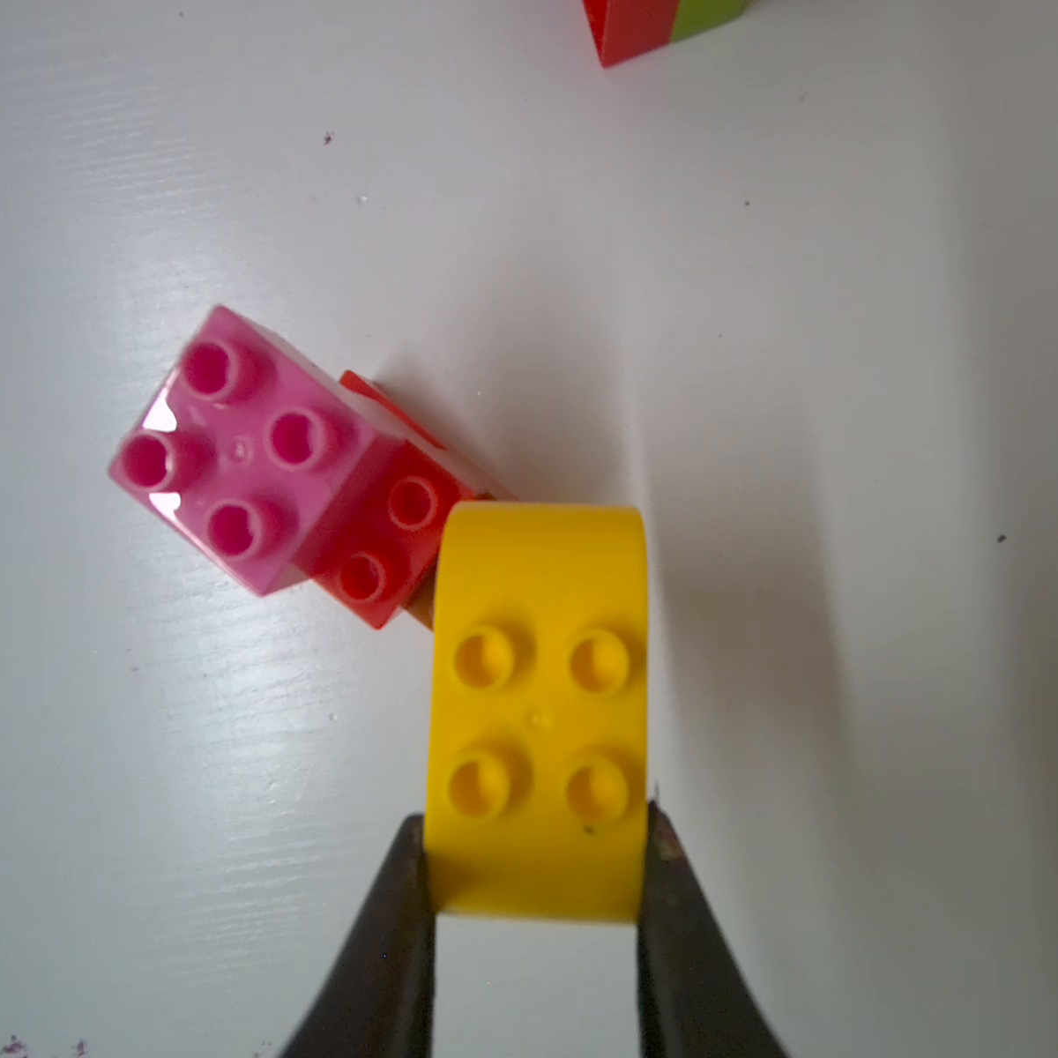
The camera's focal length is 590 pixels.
Q: When the pink square brick at x=247, y=457 is moved to the yellow brick at x=540, y=689, does it go right or left in the photo?
A: Right
Q: Image-space vertical direction needed to move the pink square brick at x=247, y=457 onto the yellow brick at x=540, y=689: up or down?
A: Down
Q: Is the measured width of the yellow brick at x=540, y=689 above 0.06 m? Answer yes or no.
A: No
